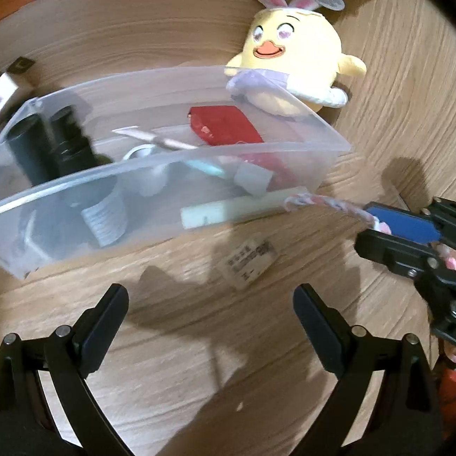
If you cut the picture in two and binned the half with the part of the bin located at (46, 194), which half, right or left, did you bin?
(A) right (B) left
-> B
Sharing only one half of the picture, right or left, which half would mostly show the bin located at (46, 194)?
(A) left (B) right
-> A
